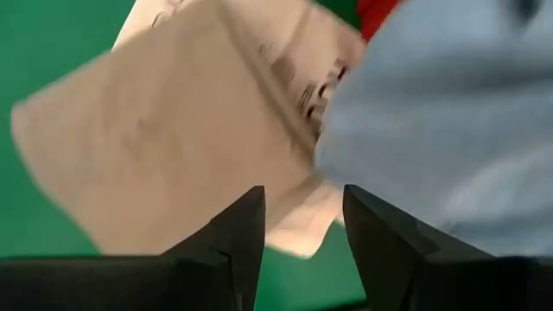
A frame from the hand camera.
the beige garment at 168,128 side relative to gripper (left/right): left
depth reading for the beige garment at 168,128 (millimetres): 305
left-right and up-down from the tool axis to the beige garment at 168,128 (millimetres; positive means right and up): -132, -23
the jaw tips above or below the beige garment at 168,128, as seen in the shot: below
